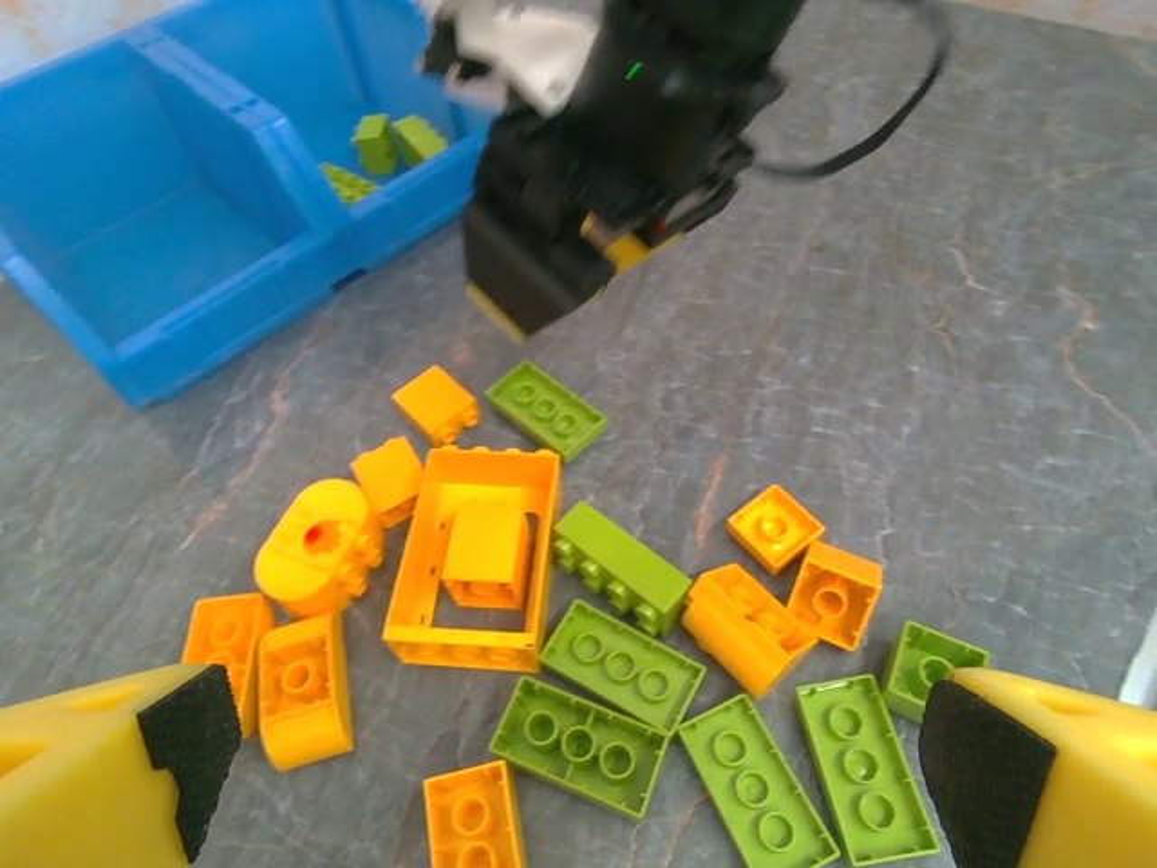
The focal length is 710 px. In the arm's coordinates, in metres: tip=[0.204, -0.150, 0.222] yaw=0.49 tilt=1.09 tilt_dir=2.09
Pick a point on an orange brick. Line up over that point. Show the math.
Orange brick: pixel (837, 588)
Spot straight below the gripper: (622, 866)
Error right in the image ≈ 0.095 m
Error up in the image ≈ 0.098 m
Image right, in the arm's axes = (cos(yaw), sin(yaw)) = (cos(0.49), sin(0.49)) = (0.882, 0.471)
Image up, in the arm's axes = (-sin(yaw), cos(yaw)) = (-0.471, 0.882)
Move = error right · image right + error up · image up = 0.095 · (0.882, 0.471) + 0.098 · (-0.471, 0.882) = (0.038, 0.131) m
Target = tip + move = (0.204, -0.150) + (0.038, 0.131) = (0.242, -0.019) m
Distance to move = √(0.038² + 0.131²) = 0.136 m
Lined up before moving (within 0.02 m)? 0.136 ≥ 0.02, so no
